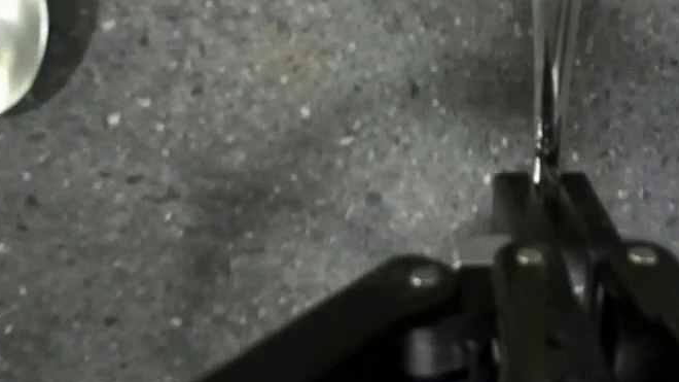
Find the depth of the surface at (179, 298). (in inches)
8.4
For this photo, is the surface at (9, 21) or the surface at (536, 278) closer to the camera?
surface at (536, 278)
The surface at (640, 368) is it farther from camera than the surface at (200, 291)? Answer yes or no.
no
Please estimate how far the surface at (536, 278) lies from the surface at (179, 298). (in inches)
4.7
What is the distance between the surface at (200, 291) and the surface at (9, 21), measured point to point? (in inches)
3.3
